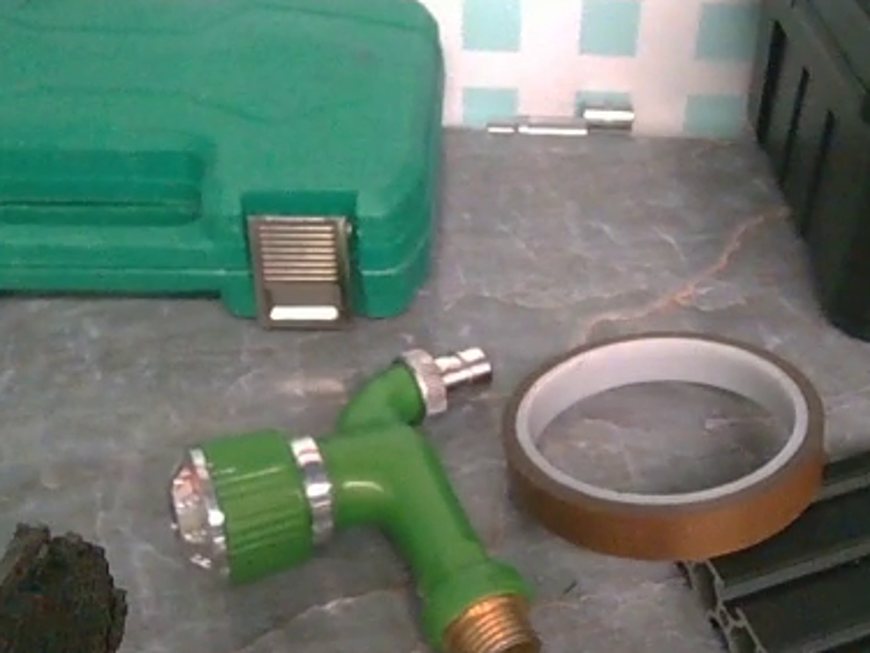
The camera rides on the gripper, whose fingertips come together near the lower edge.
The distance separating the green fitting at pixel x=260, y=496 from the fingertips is 15 cm.
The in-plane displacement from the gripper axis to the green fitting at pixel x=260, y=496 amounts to 8 cm to the left and 7 cm down.
